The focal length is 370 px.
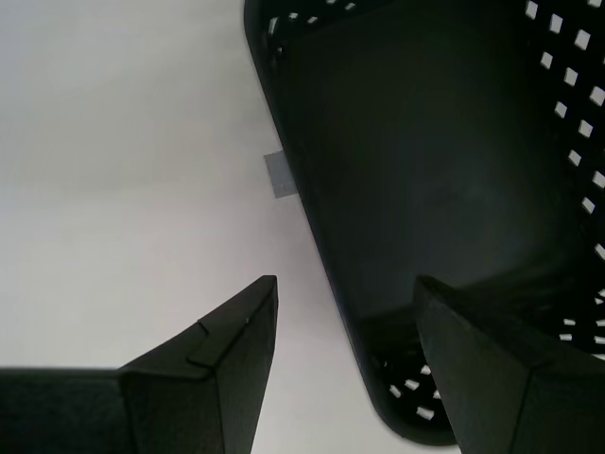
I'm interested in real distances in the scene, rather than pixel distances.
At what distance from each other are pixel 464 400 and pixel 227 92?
16.3cm

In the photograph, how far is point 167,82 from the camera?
18.0 centimetres

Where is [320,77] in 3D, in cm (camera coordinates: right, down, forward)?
(0.5, -7.5, 18.1)

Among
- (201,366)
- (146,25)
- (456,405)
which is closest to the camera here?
(201,366)

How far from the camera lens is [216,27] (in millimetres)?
178

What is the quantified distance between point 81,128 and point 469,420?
0.660 feet

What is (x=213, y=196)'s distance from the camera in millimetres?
184

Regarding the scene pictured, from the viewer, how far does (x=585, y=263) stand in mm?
188

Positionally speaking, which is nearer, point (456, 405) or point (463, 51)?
point (456, 405)

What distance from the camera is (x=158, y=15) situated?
0.178m

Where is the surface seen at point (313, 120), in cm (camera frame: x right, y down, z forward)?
(0.2, -5.4, 18.3)

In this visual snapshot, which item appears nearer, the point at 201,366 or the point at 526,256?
the point at 201,366

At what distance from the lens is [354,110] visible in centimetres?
18.2

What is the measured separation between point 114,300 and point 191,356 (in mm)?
151

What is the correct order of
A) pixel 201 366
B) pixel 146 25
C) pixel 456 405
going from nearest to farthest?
pixel 201 366 < pixel 456 405 < pixel 146 25

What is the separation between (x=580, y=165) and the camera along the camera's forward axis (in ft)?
0.585

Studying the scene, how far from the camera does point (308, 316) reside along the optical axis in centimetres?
18.8

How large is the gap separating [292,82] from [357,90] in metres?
0.032

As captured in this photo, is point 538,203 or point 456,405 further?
point 538,203

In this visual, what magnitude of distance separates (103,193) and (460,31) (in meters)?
0.194

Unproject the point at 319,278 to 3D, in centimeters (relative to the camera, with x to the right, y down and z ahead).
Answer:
(0.5, 2.4, 18.7)

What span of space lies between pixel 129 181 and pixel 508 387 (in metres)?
0.180

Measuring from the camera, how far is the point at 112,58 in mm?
180
